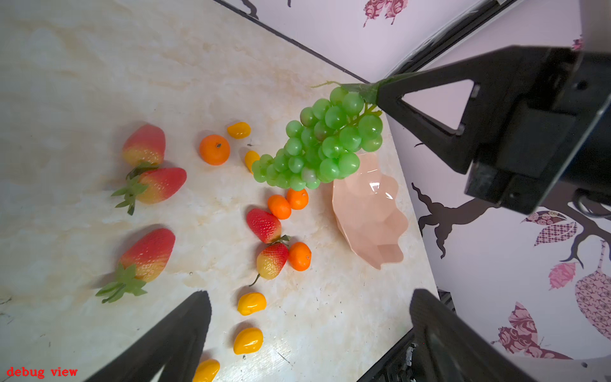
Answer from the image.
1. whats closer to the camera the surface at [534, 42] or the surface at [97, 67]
The surface at [97, 67].
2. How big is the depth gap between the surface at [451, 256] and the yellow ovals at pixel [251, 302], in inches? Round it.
17 inches.
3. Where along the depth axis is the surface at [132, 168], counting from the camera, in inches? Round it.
10 inches.
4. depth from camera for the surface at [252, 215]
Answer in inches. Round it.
13 inches.
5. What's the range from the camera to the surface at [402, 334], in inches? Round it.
19 inches.
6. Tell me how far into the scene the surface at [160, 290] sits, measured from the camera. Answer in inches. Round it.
10 inches.
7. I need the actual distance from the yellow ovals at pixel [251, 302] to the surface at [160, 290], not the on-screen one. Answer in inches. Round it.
4 inches.
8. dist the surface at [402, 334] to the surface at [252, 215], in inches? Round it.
18 inches.
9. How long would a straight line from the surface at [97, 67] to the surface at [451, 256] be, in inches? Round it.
37 inches.
